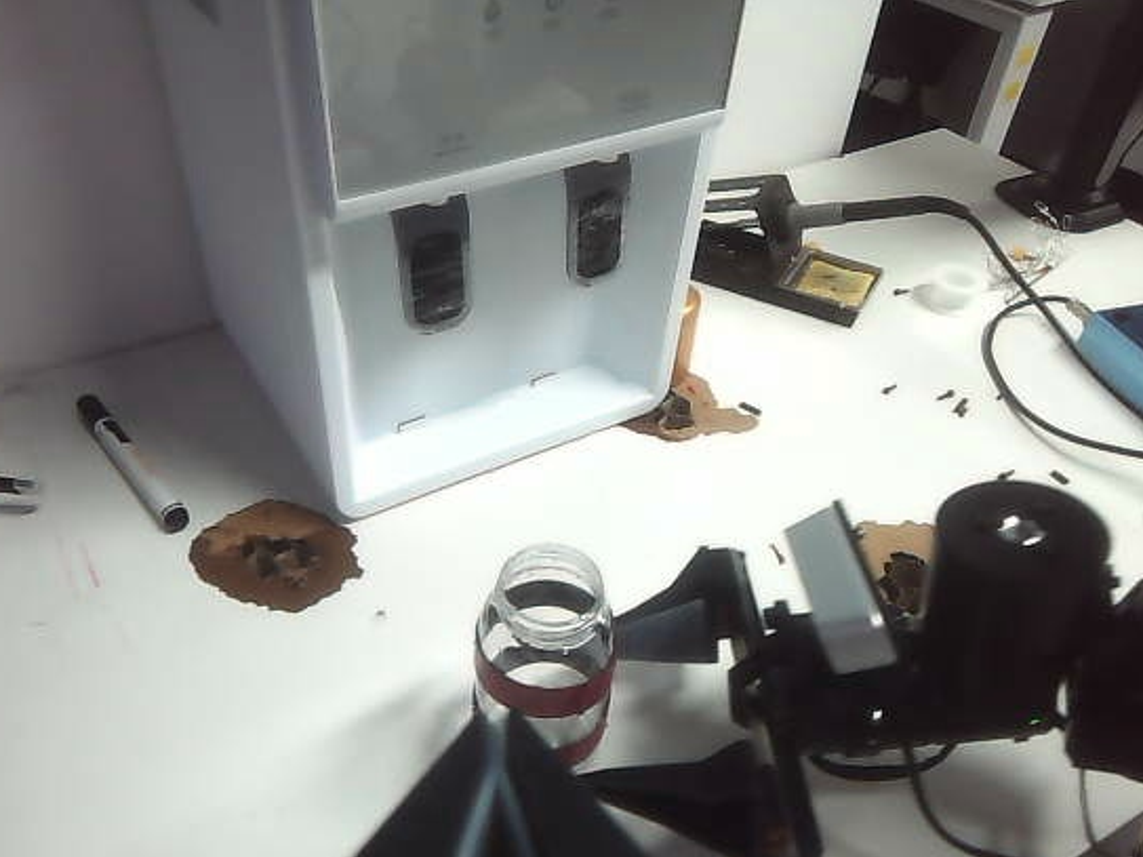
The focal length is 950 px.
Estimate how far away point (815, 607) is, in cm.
36.8
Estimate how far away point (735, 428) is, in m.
0.665
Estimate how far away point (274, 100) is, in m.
0.430
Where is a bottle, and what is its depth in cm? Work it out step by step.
Pixel: (544, 630)
Endpoints: (476, 654), (613, 654)
Size in pixels = 613 - 476 = 137 px
True size ≈ 6.0 cm
Depth = focal length × true size / size in pixels = 950 × 6.0 / 137 = 41.6 cm
